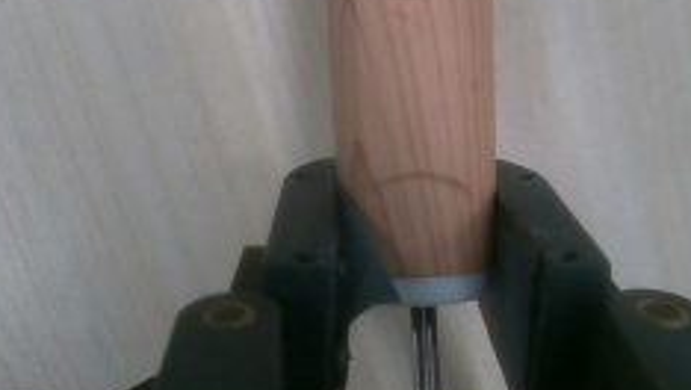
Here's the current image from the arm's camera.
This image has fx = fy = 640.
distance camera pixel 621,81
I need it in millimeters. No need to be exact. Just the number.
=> 132
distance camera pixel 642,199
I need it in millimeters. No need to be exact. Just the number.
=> 138
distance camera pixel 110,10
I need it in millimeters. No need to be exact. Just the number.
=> 122
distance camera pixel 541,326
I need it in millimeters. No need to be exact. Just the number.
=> 77
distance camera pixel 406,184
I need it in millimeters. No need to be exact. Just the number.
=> 90
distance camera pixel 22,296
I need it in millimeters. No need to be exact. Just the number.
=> 133
